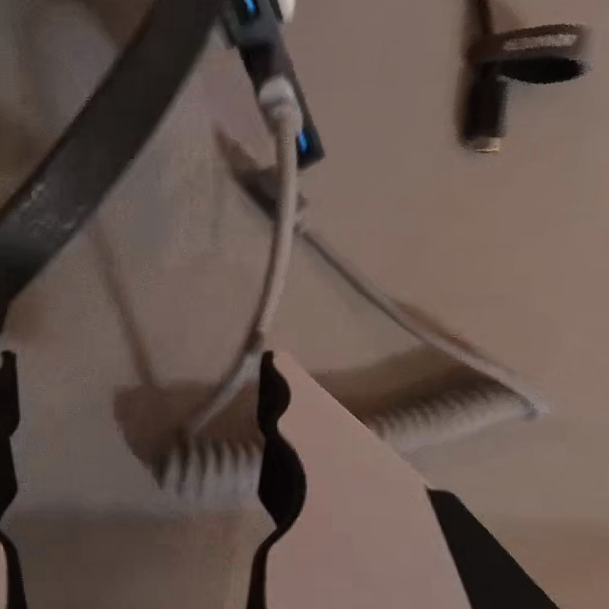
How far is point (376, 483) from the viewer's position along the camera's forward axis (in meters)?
0.10

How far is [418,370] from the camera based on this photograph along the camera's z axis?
24.4 cm

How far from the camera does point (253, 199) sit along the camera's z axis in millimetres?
232

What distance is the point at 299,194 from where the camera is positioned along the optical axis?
9.34 inches

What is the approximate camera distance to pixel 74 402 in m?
0.18

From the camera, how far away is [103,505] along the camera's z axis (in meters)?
0.18
